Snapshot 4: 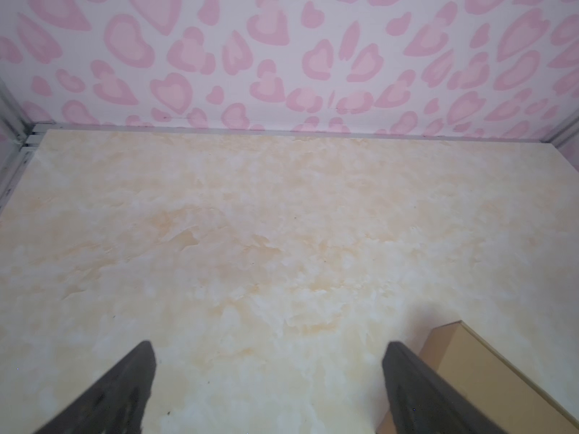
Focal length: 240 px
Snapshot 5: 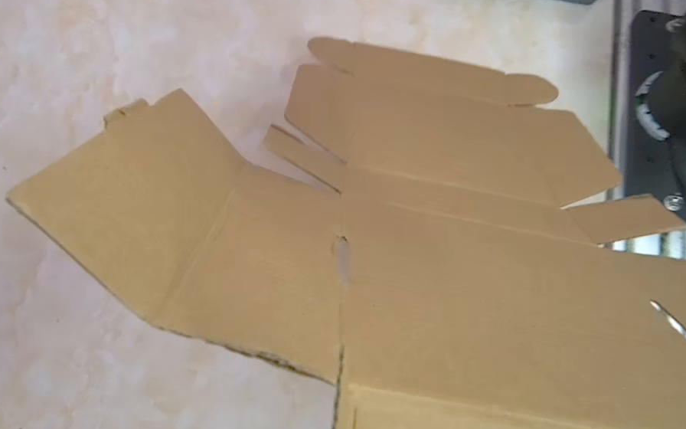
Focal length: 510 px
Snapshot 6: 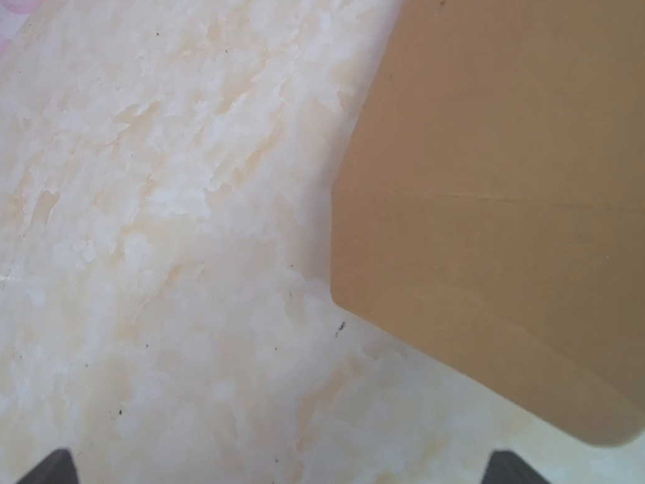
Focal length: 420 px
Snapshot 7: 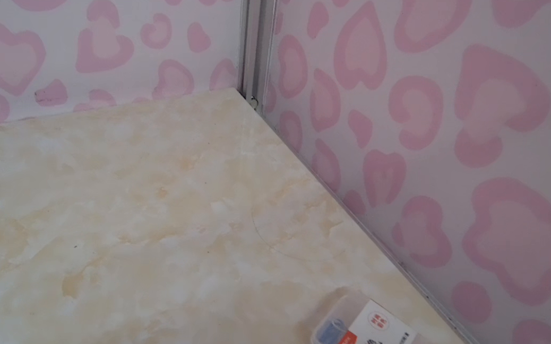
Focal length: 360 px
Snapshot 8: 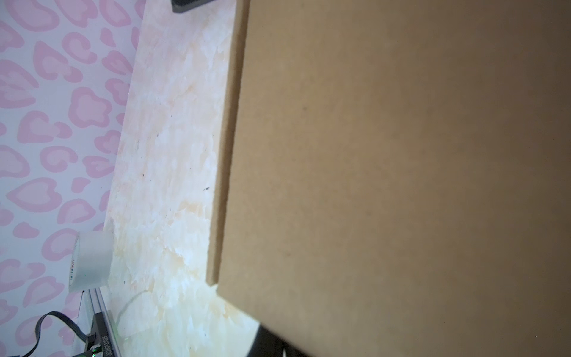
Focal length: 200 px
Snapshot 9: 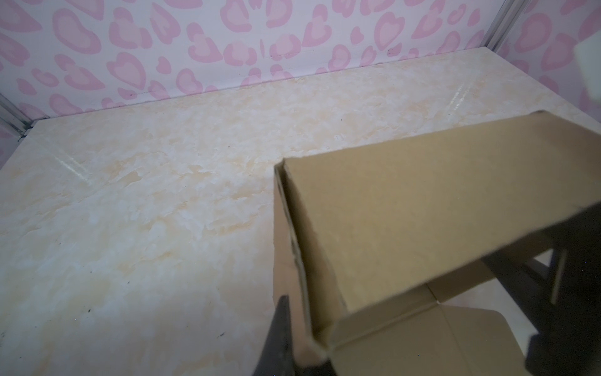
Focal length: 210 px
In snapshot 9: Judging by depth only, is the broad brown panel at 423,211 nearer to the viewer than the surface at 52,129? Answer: yes
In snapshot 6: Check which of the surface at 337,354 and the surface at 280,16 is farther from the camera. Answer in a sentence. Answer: Of the surface at 337,354 and the surface at 280,16, the more remote from the camera is the surface at 280,16.
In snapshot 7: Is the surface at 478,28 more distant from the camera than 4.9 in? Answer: yes
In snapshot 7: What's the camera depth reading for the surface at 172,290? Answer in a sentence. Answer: The surface at 172,290 appears at a camera distance of 9.7 in.
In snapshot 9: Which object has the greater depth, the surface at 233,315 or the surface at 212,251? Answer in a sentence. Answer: Of the surface at 233,315 and the surface at 212,251, the one with the larger depth is the surface at 212,251.
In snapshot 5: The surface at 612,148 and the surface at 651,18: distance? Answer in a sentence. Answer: The segment joining the surface at 612,148 and the surface at 651,18 has a length of 5.3 in.
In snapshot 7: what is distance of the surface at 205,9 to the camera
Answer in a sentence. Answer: The range from the camera to the surface at 205,9 is 18.4 in.
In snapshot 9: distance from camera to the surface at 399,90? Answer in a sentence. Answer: The range from the camera to the surface at 399,90 is 18.3 in.
